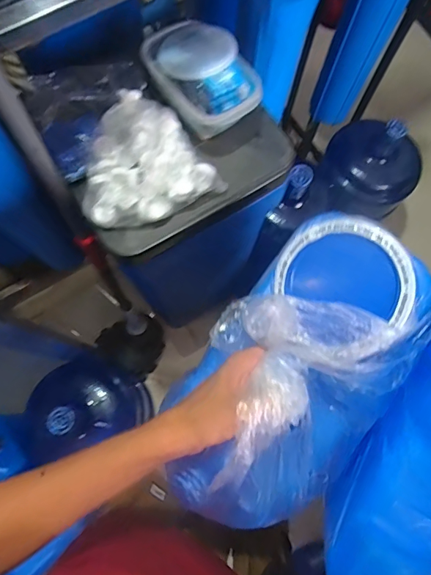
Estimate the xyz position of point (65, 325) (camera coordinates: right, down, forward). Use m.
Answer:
(-0.485, 0.122, 1.378)

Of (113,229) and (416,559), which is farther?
(113,229)

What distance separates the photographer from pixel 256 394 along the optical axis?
347 mm

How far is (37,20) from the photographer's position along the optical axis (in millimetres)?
412

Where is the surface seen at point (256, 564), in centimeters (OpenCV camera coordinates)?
(5.4, 36.1, 55.6)

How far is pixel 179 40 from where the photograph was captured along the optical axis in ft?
2.02

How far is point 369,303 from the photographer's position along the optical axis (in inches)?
14.26

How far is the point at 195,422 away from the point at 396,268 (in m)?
0.21

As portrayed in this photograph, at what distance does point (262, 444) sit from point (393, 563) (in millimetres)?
142

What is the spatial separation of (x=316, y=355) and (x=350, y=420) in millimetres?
89

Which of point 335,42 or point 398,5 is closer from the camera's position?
point 398,5

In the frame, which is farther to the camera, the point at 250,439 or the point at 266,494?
the point at 266,494

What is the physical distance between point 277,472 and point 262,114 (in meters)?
0.52

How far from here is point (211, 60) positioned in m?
0.59

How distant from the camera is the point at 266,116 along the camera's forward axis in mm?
662

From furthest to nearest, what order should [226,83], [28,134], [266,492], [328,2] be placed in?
1. [328,2]
2. [226,83]
3. [28,134]
4. [266,492]

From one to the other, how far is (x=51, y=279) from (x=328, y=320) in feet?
3.78

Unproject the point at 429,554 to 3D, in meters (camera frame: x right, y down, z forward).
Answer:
(0.170, 0.212, 0.338)

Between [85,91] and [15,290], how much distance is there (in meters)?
0.77

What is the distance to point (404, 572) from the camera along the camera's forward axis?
340 mm

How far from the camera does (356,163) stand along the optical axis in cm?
113.7

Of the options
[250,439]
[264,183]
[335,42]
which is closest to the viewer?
[250,439]

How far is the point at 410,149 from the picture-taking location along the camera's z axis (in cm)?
110.0
